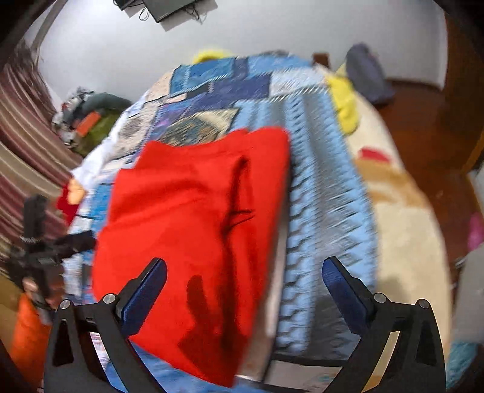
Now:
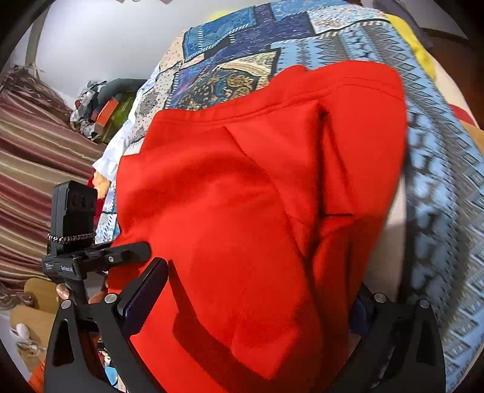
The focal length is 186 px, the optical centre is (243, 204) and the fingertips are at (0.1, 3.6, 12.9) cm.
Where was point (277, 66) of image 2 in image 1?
[233, 123]
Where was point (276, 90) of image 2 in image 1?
[225, 144]
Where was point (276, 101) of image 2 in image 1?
[224, 150]
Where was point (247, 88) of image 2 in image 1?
[210, 137]
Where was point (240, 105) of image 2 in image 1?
[204, 149]
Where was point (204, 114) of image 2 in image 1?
[181, 150]
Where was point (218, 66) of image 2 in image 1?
[195, 114]
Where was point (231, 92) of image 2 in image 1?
[200, 138]
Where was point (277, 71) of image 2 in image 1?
[232, 128]
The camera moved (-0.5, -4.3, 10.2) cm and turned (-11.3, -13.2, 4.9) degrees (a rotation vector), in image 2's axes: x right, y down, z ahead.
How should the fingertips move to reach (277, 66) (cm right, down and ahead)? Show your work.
Match in image 1: (233, 123)
Lens distortion: too large to triangulate
Estimated depth ≈ 15.9 cm
Right of the camera ≈ 3.7 cm
Down from the camera ≈ -15.1 cm
Offset = (right, down, depth) − fingertips = (3.7, -15.1, 15.9) − (0.1, 3.6, 12.9) = (3.6, -18.7, 3.0) cm
Is that point where the fingertips would close? no
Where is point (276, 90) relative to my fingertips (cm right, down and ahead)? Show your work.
Match in image 1: (225, 144)
Lens distortion: too large to triangulate
Estimated depth ≈ 12.0 cm
Right of the camera ≈ 2.5 cm
Down from the camera ≈ -8.7 cm
Offset = (right, down, depth) − fingertips = (2.5, -8.7, 12.0) − (0.1, 3.6, 12.9) = (2.4, -12.3, -0.9) cm
Is that point where the fingertips would close? no
